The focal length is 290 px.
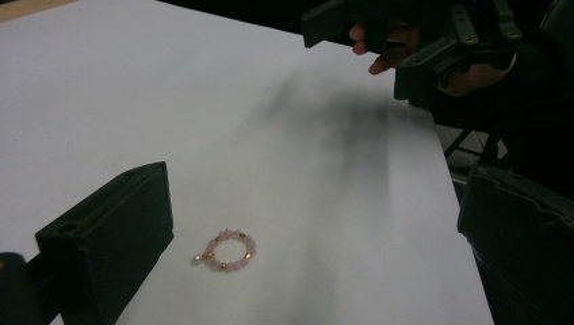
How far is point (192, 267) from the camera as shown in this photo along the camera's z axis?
162 millimetres

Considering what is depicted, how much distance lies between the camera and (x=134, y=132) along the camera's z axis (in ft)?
0.773

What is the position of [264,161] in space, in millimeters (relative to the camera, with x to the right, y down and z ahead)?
(-18, -1, 233)

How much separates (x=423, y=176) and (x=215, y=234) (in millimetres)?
179

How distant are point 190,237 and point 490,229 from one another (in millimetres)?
151

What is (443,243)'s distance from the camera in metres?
0.202

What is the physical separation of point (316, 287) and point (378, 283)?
38 mm

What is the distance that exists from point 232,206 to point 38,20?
361mm

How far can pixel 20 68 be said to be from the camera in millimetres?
274

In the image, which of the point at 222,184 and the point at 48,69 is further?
the point at 48,69

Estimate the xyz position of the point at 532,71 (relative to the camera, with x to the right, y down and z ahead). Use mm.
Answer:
(224, -84, 266)

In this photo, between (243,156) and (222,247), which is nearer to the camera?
(222,247)

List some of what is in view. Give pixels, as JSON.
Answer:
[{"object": "bracelet", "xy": [226, 251]}]

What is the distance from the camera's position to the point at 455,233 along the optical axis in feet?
0.689

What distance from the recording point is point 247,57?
367 millimetres

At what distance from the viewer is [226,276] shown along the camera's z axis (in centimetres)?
16.1

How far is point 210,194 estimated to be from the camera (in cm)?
20.1

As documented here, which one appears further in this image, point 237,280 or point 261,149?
point 261,149
